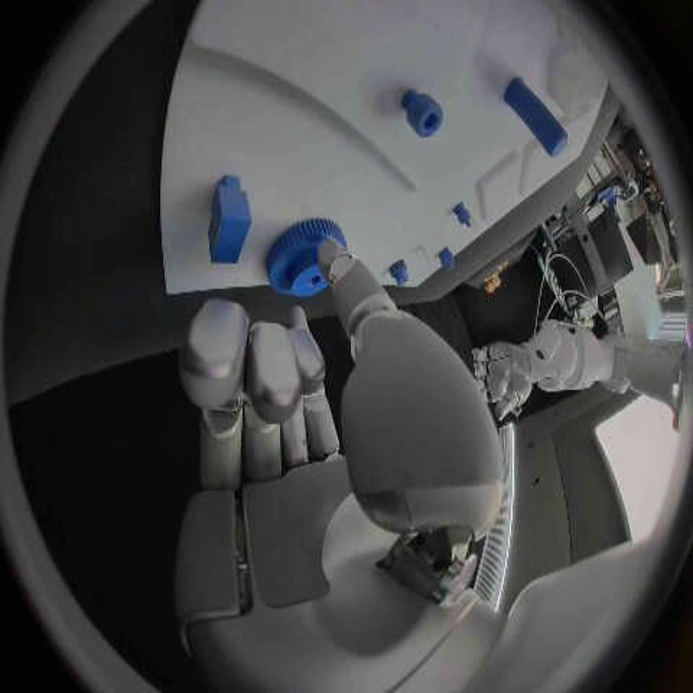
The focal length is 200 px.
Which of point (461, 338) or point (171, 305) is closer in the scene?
point (171, 305)

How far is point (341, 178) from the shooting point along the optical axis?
94 mm

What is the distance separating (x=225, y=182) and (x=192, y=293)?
84 mm

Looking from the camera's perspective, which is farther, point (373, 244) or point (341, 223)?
point (373, 244)

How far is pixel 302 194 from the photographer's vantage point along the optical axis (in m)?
0.09

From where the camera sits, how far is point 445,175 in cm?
11.6

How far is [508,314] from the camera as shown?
6.366ft

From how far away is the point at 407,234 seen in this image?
0.590ft

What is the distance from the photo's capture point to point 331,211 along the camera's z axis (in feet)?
0.38

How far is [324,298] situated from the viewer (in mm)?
239

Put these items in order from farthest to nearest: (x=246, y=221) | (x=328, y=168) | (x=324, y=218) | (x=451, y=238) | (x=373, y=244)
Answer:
1. (x=451, y=238)
2. (x=373, y=244)
3. (x=324, y=218)
4. (x=328, y=168)
5. (x=246, y=221)

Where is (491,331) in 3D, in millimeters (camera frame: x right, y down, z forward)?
(1993, -154, 2120)

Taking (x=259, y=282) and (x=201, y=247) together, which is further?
(x=259, y=282)

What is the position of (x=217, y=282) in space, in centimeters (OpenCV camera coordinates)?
(-8.7, -3.6, 11.8)

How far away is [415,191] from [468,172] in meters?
0.06

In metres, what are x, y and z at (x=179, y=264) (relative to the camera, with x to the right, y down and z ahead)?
(-0.094, -0.038, 0.086)

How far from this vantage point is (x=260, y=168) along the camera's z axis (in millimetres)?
69

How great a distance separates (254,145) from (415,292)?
43.3cm

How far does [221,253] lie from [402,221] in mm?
148

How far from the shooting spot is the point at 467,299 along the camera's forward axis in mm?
2371

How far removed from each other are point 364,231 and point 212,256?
0.12m

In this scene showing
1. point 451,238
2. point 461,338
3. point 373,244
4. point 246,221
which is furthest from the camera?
point 461,338

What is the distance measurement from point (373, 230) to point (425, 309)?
1467 millimetres
